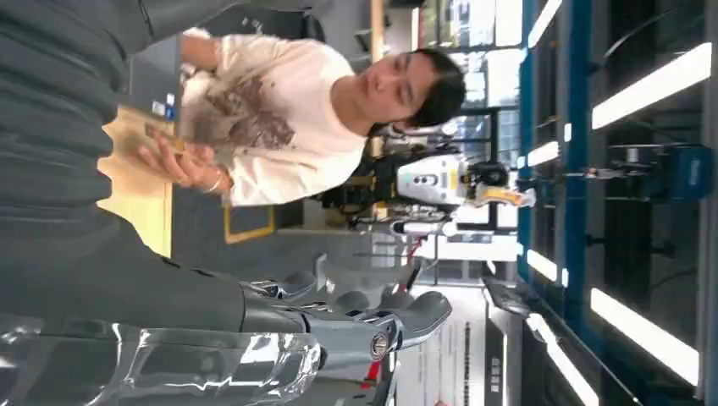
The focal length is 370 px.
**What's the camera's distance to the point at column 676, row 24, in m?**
2.84 m

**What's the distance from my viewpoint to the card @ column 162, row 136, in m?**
0.59 m

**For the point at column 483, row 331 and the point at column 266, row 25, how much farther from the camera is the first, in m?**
3.76 m

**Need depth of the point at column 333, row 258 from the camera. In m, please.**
4.11 m

